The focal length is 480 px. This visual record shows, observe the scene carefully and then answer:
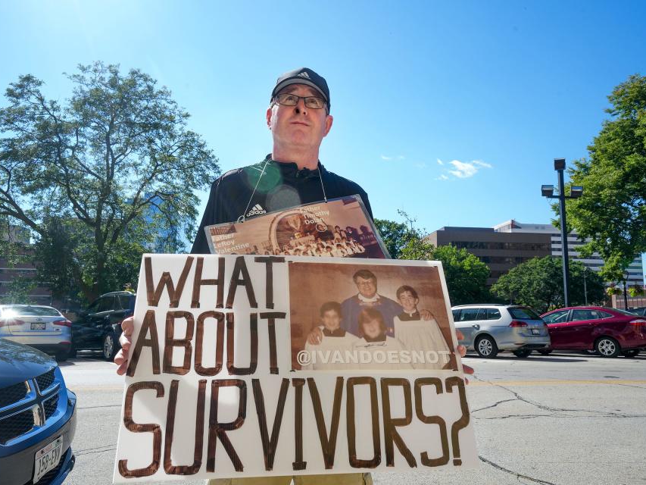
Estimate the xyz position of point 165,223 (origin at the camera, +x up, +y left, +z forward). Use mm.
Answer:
(1021, 8355, 25125)

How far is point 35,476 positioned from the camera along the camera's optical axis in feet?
8.80

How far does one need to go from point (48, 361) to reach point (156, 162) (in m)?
22.2

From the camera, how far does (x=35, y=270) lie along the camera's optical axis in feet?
77.5

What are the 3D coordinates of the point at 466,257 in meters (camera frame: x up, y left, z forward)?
(-2.33, -22.44, 75.10)

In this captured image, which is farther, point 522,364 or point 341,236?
point 522,364

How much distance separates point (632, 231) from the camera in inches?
779

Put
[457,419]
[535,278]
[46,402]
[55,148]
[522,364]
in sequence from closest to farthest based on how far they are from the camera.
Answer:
1. [457,419]
2. [46,402]
3. [522,364]
4. [55,148]
5. [535,278]

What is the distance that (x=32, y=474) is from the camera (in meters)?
2.65

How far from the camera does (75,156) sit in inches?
891

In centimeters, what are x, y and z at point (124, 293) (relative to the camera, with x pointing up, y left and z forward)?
(-117, 455, 1085)

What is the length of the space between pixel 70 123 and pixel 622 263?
26038mm

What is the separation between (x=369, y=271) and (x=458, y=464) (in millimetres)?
736

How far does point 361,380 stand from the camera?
1.67 metres

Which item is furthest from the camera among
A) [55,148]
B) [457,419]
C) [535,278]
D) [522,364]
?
[535,278]

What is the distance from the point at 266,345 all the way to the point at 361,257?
0.55m

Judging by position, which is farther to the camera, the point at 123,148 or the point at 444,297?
the point at 123,148

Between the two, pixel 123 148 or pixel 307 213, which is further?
pixel 123 148

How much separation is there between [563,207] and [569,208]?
119 inches

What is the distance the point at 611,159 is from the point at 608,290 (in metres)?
13.9

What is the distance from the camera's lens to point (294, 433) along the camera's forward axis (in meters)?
1.57

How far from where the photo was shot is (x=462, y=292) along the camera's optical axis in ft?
224

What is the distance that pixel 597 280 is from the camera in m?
69.0
